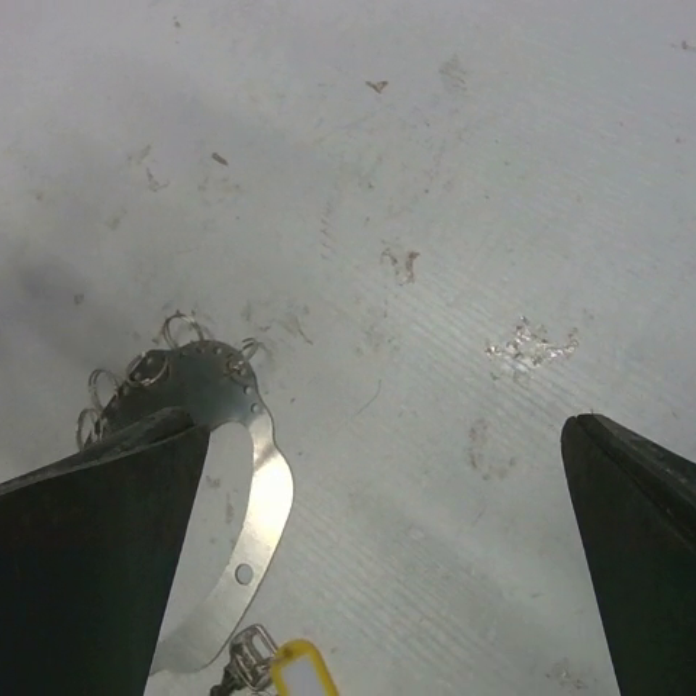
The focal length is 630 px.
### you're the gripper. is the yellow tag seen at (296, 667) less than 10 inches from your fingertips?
Yes

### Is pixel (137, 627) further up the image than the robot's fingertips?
No

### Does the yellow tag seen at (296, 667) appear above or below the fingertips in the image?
Below

